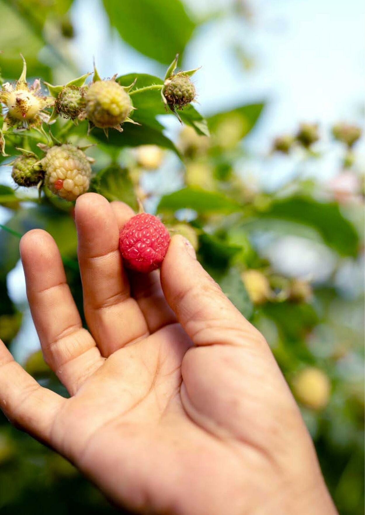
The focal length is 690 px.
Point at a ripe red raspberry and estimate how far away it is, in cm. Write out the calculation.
Position in the image: (144, 242)
Edges: (140, 271), (147, 212)
Size in pixels = sqrt((147 - 140)^2 + (271 - 212)^2) = 59 px
Actual size ≈ 2.1 cm
Distance from the camera = focal length * actual size / size in pixels = 690 * 2.1 / 59 = 24.6 cm
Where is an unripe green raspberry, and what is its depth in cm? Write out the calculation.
Position in the image: (66, 171)
Edges: (57, 145), (76, 198)
Size in pixels = sqrt((76 - 57)^2 + (198 - 145)^2) = 56 px
Actual size ≈ 1.9 cm
Distance from the camera = focal length * actual size / size in pixels = 690 * 1.9 / 56 = 23.4 cm
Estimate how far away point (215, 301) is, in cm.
23.9
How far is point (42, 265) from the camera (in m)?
0.250
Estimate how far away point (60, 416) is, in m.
0.235
